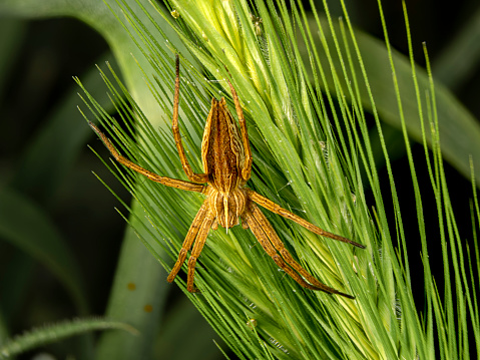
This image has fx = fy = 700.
(1) Quick question, how long is the spider at [227, 192]? Measure in centimetres. No need to be exact. Say it as you would aloud.
Solution: Three centimetres.
